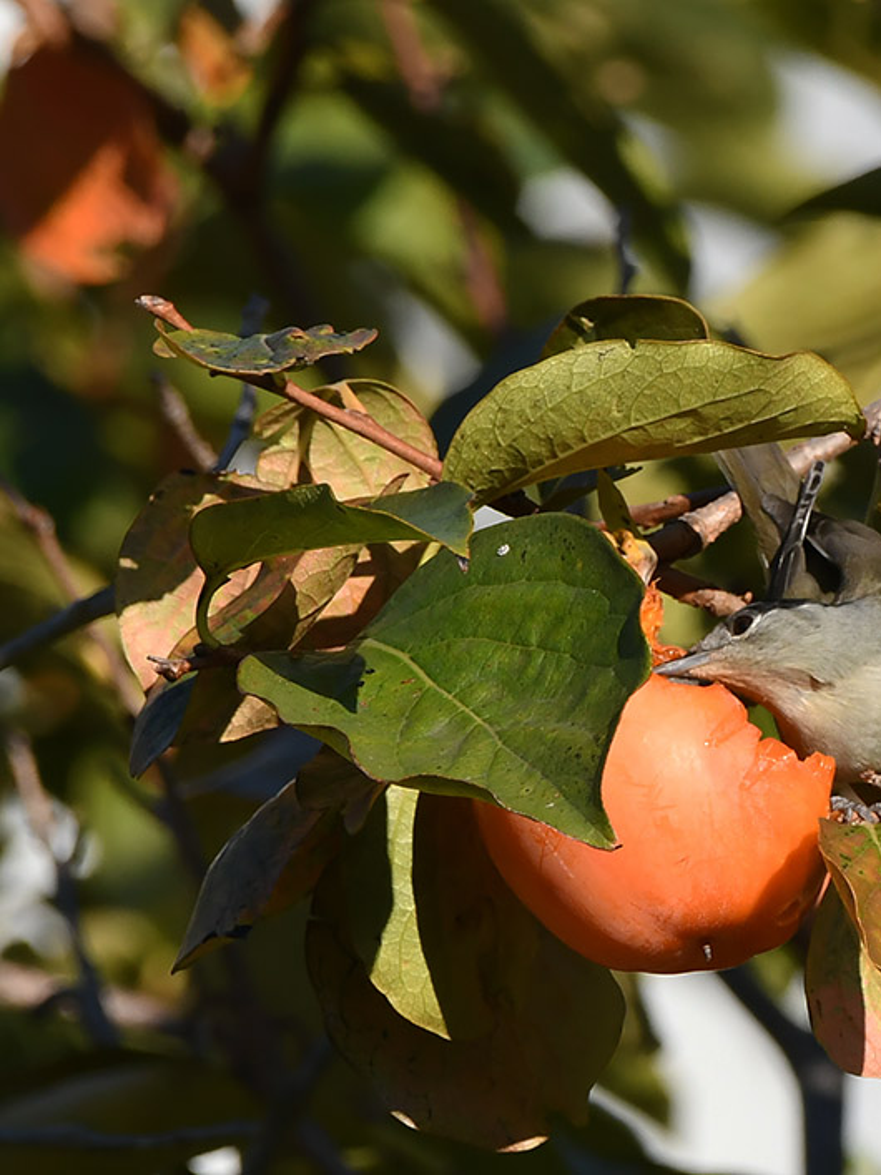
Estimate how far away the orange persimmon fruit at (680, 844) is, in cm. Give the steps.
Edge pixels: (474, 811), (829, 811)
Physical size ≈ 7.4 cm
Size in pixels = 829 − 474 = 355 px
Focal length ≈ 21870 px
Depth = focal length × physical size / size in pixels = 21870 × 7.4 / 355 = 455.9 cm
